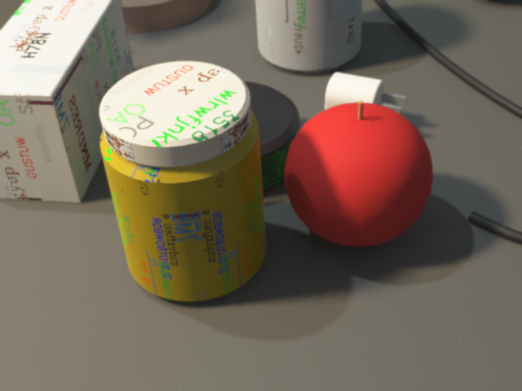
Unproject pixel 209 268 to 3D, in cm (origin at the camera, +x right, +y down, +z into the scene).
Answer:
(-2.6, 3.6, 37.4)

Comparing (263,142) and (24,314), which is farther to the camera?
(263,142)

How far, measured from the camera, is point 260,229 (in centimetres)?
39.1

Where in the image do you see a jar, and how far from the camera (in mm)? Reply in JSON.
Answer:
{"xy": [185, 178], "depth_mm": 336}

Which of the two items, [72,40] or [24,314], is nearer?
[24,314]

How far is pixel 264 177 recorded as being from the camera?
1.469 ft

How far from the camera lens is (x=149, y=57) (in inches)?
23.28

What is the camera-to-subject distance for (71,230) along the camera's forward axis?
1.451 feet

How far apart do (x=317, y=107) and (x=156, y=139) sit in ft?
0.722

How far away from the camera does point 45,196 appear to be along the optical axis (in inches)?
18.13

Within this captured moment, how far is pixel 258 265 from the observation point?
40.1 cm

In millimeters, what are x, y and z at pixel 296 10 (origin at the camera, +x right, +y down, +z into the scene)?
(25, -129, 523)

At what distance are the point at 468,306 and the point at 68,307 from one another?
207 mm

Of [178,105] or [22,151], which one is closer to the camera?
[178,105]

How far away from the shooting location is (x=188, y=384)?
35.6cm

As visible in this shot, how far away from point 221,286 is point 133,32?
12.21 inches

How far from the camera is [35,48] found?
1.477 ft

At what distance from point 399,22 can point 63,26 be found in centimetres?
27.2
